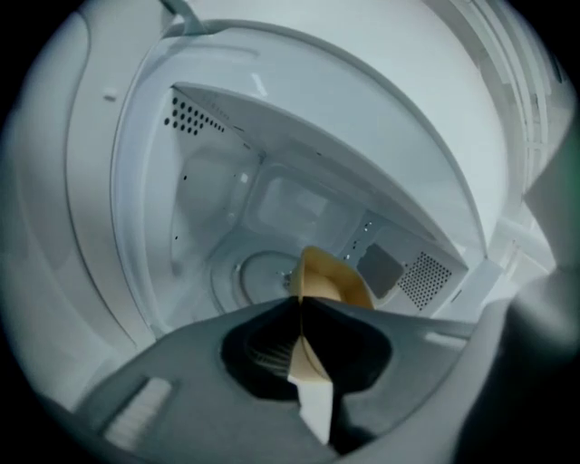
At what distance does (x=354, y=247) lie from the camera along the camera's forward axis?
1.125 ft

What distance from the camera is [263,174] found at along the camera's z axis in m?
0.297

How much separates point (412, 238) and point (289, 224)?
27.1cm

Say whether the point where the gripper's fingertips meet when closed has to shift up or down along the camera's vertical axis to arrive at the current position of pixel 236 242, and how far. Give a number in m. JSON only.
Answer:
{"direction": "up", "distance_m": 0.030}

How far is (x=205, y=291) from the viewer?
148 millimetres

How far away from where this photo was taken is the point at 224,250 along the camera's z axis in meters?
0.230

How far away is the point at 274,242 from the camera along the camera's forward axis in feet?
1.115

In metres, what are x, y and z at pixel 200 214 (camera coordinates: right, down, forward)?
(-0.120, -0.022, 0.155)

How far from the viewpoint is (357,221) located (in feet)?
1.156

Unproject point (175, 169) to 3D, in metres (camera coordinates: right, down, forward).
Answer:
(-0.074, -0.039, 0.065)

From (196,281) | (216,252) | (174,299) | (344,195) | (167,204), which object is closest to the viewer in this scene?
(167,204)

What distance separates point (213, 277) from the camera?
0.172m

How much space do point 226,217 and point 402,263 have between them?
342mm

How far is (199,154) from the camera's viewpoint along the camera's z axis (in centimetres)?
8.6

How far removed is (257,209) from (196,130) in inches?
10.47

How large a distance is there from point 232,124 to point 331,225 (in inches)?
12.57

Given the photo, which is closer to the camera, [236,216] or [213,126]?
[213,126]

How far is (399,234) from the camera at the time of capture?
223 millimetres

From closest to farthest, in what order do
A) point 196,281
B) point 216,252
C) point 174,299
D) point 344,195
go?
point 174,299, point 196,281, point 216,252, point 344,195

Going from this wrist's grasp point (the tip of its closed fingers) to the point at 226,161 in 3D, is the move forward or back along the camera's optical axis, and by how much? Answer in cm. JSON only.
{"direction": "forward", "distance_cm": 3.3}

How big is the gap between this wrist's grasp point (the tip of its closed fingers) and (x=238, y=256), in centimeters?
16.7

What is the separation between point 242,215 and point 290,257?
15.4cm

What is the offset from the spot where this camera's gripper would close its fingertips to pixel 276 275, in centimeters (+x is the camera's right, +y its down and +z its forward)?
(-3.9, 2.8, 13.0)

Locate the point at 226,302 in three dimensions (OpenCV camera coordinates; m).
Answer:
(-0.086, 0.089, 0.150)

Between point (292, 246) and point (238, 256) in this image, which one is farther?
point (292, 246)

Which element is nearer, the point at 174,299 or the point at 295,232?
the point at 174,299

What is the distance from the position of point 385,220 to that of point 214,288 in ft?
1.119
